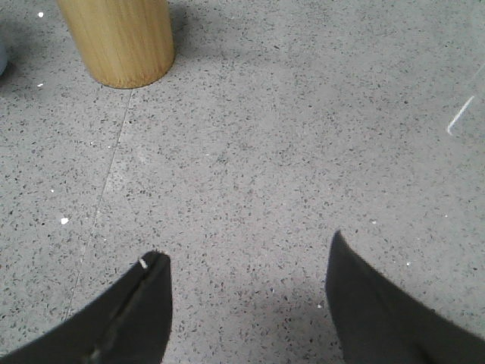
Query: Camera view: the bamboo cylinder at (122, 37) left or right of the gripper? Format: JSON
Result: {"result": "left"}
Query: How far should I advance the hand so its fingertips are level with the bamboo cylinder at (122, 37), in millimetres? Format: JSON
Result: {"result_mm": 197}
